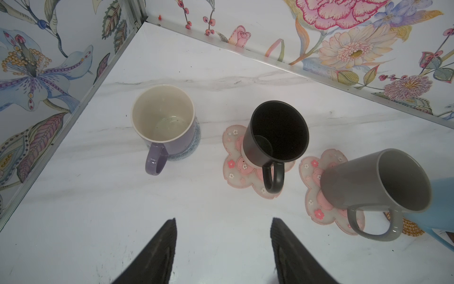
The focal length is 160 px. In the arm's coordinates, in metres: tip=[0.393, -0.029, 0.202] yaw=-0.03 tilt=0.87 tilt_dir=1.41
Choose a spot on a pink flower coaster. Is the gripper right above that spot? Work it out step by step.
Pink flower coaster: pixel (233, 160)
Going straight down, the gripper lands at: (207, 216)
Error right in the image ≈ 0.046 m
Error up in the image ≈ 0.091 m
Image right, in the arm's axes = (cos(yaw), sin(yaw)) = (cos(-0.03), sin(-0.03)) = (1.000, -0.030)
Image up, in the arm's axes = (-sin(yaw), cos(yaw)) = (0.030, 1.000)
Move = error right × image right + error up × image up = 0.046 × (1.000, -0.030) + 0.091 × (0.030, 1.000) = (0.049, 0.090) m
Goal = tip + move = (0.393, -0.029) + (0.049, 0.090) = (0.442, 0.061) m
Length of the move = √(0.049² + 0.090²) = 0.102 m
Lined up (within 0.02 m)? 0.102 ≥ 0.02, so no
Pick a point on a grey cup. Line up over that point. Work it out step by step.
Grey cup: pixel (376, 181)
Going straight down, the gripper lands at: (207, 216)
Error right in the image ≈ 0.216 m
Error up in the image ≈ 0.039 m
Image right, in the arm's axes = (cos(yaw), sin(yaw)) = (cos(-0.03), sin(-0.03)) = (1.000, -0.030)
Image up, in the arm's axes = (-sin(yaw), cos(yaw)) = (0.030, 1.000)
Move = error right × image right + error up × image up = 0.216 × (1.000, -0.030) + 0.039 × (0.030, 1.000) = (0.217, 0.033) m
Goal = tip + move = (0.393, -0.029) + (0.217, 0.033) = (0.610, 0.004) m
Length of the move = √(0.217² + 0.033²) = 0.219 m
Lined up already (within 0.02 m)? 0.219 ≥ 0.02, so no
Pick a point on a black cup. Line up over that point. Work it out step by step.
Black cup: pixel (277, 132)
Going straight down, the gripper lands at: (207, 216)
Error right in the image ≈ 0.117 m
Error up in the image ≈ 0.128 m
Image right, in the arm's axes = (cos(yaw), sin(yaw)) = (cos(-0.03), sin(-0.03)) = (1.000, -0.030)
Image up, in the arm's axes = (-sin(yaw), cos(yaw)) = (0.030, 1.000)
Move = error right × image right + error up × image up = 0.117 × (1.000, -0.030) + 0.128 × (0.030, 1.000) = (0.121, 0.124) m
Goal = tip + move = (0.393, -0.029) + (0.121, 0.124) = (0.514, 0.095) m
Length of the move = √(0.121² + 0.124²) = 0.173 m
Lined up already (within 0.02 m)? 0.173 ≥ 0.02, so no
